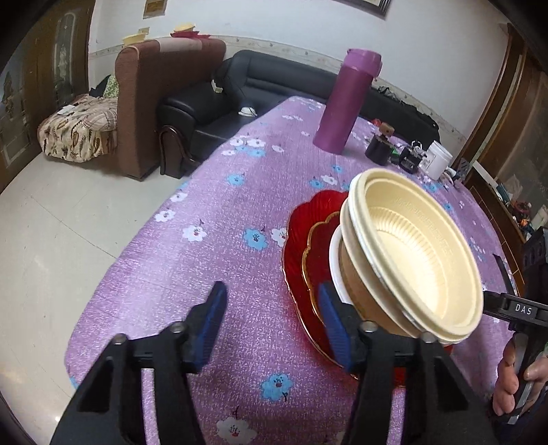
<question>Which of the spot at pixel (x=327, y=398) and the spot at pixel (x=366, y=79) is the camera farther from? Answer in a sentence.</question>
<answer>Of the spot at pixel (x=327, y=398) and the spot at pixel (x=366, y=79), the more distant from the viewpoint is the spot at pixel (x=366, y=79).</answer>
<question>Camera-to-spot at pixel (x=413, y=329) range? Answer in a sentence.</question>
<answer>The spot at pixel (x=413, y=329) sits 84 millimeters from the camera.</answer>
<question>Give an estimate of the distance between the spot at pixel (x=311, y=78) and the spot at pixel (x=413, y=329). Answer in a sentence.</question>
<answer>The spot at pixel (x=311, y=78) and the spot at pixel (x=413, y=329) sit about 1619 millimeters from each other.</answer>
<question>What is the distance between the camera and the spot at pixel (x=273, y=200)? Answer in a sentence.</question>
<answer>The spot at pixel (x=273, y=200) has a depth from the camera of 241 millimeters.</answer>
<question>Which sits in front relative to the camera, the spot at pixel (x=166, y=145) or the spot at pixel (x=215, y=317)? Answer in a sentence.</question>
<answer>In the depth comparison of the spot at pixel (x=166, y=145) and the spot at pixel (x=215, y=317), the closer one is the spot at pixel (x=215, y=317).</answer>
<question>What's the as-the-crow-flies distance from the spot at pixel (x=366, y=79) to the spot at pixel (x=273, y=200)? Answer in a sentence.</question>
<answer>The 3D distance between the spot at pixel (x=366, y=79) and the spot at pixel (x=273, y=200) comes to 283 millimeters.</answer>
<question>What depth does the camera see the spot at pixel (x=311, y=78) at? Answer in a sentence.</question>
<answer>Relative to the camera, the spot at pixel (x=311, y=78) sits at a depth of 1209 millimeters.</answer>
